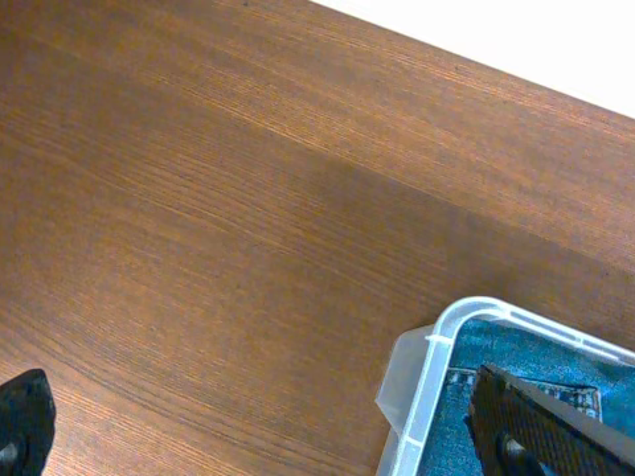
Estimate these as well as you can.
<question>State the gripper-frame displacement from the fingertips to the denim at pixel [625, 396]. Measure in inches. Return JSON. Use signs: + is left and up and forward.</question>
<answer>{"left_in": -7.6, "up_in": -4.0, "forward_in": 3.8}</answer>
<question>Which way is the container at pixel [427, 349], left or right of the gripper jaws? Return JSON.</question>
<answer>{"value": "right"}</answer>
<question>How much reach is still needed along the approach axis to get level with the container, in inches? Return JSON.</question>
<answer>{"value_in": 4.7}</answer>
